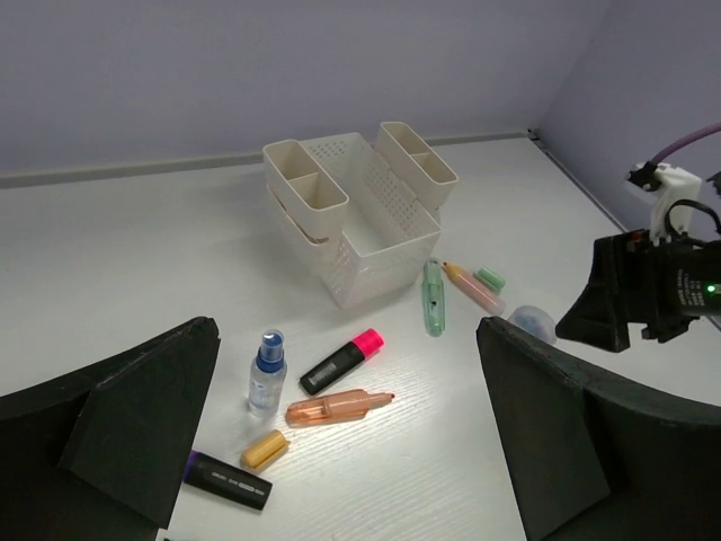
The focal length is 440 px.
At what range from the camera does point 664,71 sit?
0.732m

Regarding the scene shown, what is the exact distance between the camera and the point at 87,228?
20.73 inches

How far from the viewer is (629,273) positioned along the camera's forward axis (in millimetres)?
365

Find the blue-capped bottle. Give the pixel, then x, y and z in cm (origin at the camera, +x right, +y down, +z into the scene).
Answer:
[267,370], at (-8.0, 7.7, 36.7)

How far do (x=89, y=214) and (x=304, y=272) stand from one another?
275 mm

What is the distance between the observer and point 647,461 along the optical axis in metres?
0.062

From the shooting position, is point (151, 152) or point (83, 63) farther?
point (151, 152)

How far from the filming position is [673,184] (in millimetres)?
343

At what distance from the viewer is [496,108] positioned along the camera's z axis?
0.872 metres

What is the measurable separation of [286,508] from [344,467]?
6.4 cm

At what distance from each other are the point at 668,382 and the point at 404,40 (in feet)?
2.020

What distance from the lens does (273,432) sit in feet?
1.354

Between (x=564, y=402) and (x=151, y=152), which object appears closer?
(x=564, y=402)

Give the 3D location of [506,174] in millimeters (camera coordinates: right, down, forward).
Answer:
(264, -191, 813)

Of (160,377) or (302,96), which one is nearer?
(160,377)

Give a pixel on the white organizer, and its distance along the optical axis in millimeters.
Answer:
(372, 265), 499 millimeters

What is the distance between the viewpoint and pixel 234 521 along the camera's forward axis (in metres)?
0.374

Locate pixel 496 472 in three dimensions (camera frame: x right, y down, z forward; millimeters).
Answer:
(138, 203, 456)
